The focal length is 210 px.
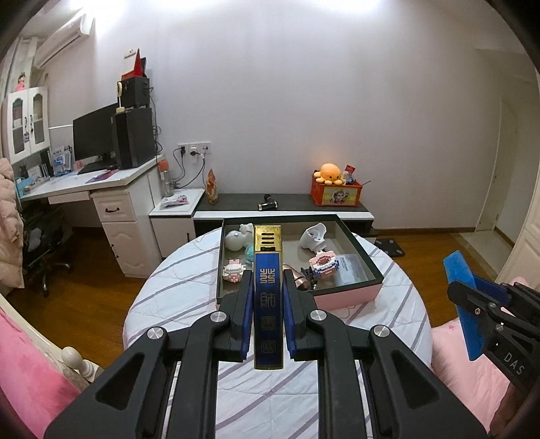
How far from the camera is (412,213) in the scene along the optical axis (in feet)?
5.63

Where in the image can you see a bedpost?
(73, 356)

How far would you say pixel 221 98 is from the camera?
1.20 m

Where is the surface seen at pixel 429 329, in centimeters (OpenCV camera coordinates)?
(30.1, 19.6, 25.3)

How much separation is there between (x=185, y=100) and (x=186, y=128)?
0.20 meters

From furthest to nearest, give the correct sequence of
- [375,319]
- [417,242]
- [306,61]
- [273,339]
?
[417,242] → [306,61] → [375,319] → [273,339]

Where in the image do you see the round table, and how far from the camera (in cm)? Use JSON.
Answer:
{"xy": [176, 290], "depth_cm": 34.7}

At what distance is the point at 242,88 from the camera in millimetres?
1172

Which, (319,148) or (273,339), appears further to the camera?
(319,148)

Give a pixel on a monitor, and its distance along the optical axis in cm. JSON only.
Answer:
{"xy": [96, 135], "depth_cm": 106.0}

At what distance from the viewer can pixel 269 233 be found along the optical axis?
122 mm

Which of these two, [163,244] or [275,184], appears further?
[275,184]

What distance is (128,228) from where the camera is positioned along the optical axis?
104.4 centimetres

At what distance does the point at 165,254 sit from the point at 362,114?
176.6 cm

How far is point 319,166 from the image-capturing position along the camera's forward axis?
147.9cm

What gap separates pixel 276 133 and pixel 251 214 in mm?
595

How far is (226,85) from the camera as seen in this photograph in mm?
1156

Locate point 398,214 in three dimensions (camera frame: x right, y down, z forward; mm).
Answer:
(1284, -74, 1712)

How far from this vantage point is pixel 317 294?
11.59 inches

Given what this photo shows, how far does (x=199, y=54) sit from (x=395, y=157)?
170.2 centimetres
